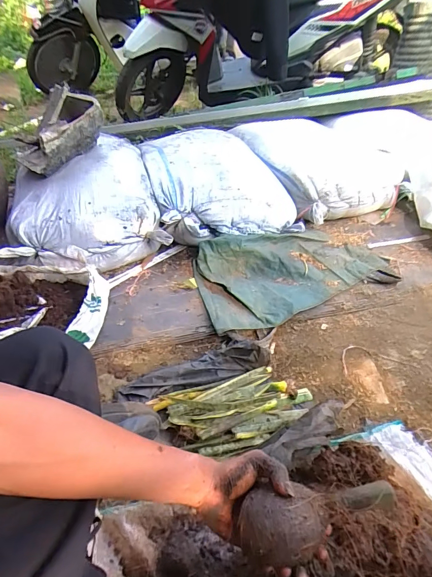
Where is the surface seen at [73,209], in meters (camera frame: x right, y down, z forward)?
(-0.388, -0.214, 0.958)

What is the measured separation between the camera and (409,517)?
45.2 centimetres

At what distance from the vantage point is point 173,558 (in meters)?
0.451

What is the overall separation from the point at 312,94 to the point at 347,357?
130.4cm

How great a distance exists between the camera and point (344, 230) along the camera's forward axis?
1.149m

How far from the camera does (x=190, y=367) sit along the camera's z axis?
2.281 feet

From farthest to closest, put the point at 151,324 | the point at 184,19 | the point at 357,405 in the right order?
the point at 184,19 → the point at 151,324 → the point at 357,405

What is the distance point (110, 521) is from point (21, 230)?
769 millimetres

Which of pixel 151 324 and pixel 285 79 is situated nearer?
pixel 151 324

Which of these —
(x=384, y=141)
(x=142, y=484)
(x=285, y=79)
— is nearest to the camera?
(x=142, y=484)

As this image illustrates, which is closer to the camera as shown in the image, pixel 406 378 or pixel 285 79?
pixel 406 378

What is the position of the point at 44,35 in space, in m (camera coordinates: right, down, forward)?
(-0.961, -1.420, 1.980)

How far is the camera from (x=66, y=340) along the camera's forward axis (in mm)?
374

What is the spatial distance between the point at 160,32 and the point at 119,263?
139.3 cm

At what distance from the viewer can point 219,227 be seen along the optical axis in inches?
39.78

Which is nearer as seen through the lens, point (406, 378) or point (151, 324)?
point (406, 378)

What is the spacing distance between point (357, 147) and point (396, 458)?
3.778 feet

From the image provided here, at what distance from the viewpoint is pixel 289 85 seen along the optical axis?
74.34 inches

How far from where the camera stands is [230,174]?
3.671 ft

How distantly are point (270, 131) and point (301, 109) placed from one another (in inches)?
7.19

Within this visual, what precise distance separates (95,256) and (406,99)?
4.823ft

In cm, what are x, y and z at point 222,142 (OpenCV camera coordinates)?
(2.5, -53.0, 128.0)

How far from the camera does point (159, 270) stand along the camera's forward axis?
3.200 feet
